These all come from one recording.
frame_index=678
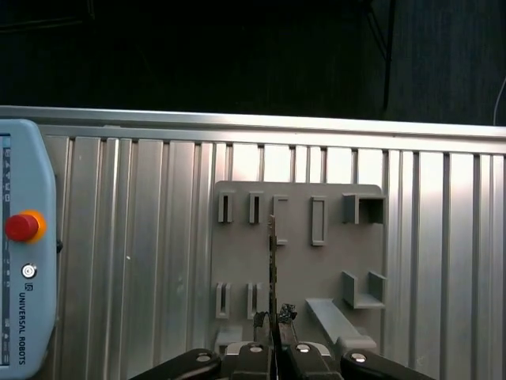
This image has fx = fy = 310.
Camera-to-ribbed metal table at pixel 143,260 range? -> That's 38.6 cm.
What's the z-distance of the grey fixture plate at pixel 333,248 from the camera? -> About 38.4 cm.
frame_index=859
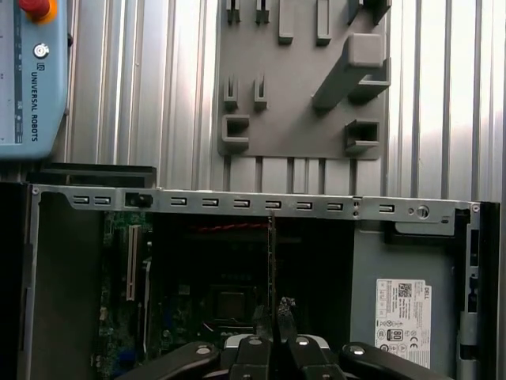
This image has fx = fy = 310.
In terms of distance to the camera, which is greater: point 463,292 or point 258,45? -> The farther one is point 258,45.
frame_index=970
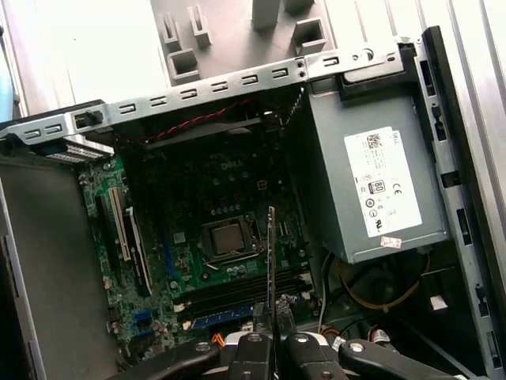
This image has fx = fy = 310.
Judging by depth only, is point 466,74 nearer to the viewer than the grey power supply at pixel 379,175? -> No.
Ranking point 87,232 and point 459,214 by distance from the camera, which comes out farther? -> It's point 87,232.
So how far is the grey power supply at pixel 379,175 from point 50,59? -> Just about 40.7 cm.
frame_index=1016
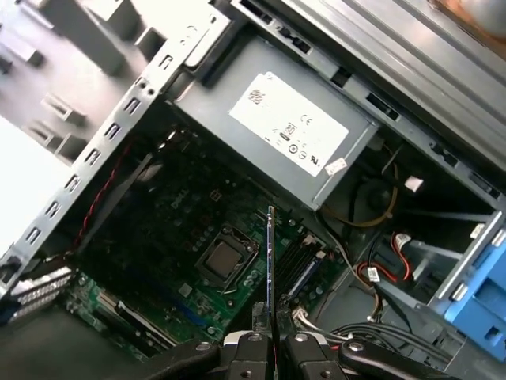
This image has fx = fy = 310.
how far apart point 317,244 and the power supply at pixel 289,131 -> They're about 16.7 cm apart.
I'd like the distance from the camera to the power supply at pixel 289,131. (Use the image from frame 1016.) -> The camera is 22.8 cm from the power supply at pixel 289,131.
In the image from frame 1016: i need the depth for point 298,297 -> Looks like 35.9 cm.
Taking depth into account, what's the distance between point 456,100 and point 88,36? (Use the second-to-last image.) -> Roughly 40.8 cm.
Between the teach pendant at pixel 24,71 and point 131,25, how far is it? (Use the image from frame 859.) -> My estimate is 13.5 cm.
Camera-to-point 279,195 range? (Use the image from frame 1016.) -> 36.4 cm.
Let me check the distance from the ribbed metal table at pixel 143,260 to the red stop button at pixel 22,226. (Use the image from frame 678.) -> Close to 13.2 cm.
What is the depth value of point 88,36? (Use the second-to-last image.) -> I'd say 38.7 cm.
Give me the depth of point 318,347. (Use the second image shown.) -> Point 318,347 sits about 11.1 cm away.
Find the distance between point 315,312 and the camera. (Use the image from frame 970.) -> That's 37.1 cm.
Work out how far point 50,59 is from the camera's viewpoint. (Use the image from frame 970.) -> I'd say 38.5 cm.
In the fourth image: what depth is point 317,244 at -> Looks like 35.1 cm.
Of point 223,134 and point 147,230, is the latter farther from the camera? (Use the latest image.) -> Yes.
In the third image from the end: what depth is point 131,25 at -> About 39.0 cm from the camera.
